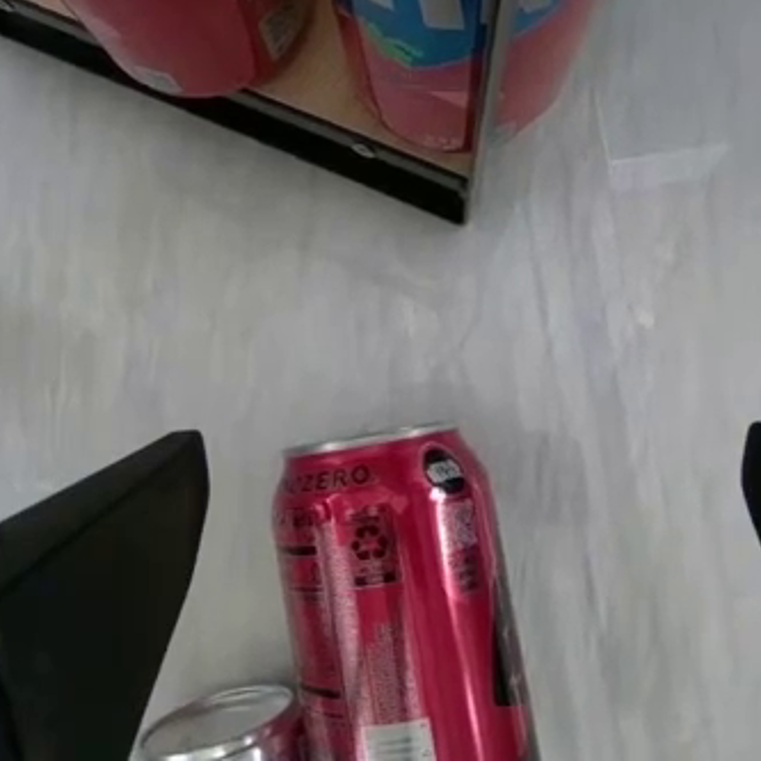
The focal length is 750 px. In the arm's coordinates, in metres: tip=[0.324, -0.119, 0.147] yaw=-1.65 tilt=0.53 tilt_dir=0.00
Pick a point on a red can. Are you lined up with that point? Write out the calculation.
Red can: at (385, 590)
Where the gripper would land: (459, 478)
Error right in the picture ≈ -0.018 m
Error up in the picture ≈ -0.028 m
Picture right, in the arm's axes = (cos(yaw), sin(yaw)) = (cos(-1.65), sin(-1.65)) = (-0.079, -0.997)
Picture up, in the arm's axes = (-sin(yaw), cos(yaw)) = (0.997, -0.079)
Move = error right × picture right + error up × picture up = -0.018 × (-0.079, -0.997) + (-0.028) × (0.997, -0.079) = (-0.026, 0.020) m
Goal = tip + move = (0.324, -0.119) + (-0.026, 0.020) = (0.298, -0.099) m
Length of the move = √((-0.026)² + 0.020²) = 0.033 m
Lined up (within 0.02 m)? 0.033 ≥ 0.02, so no
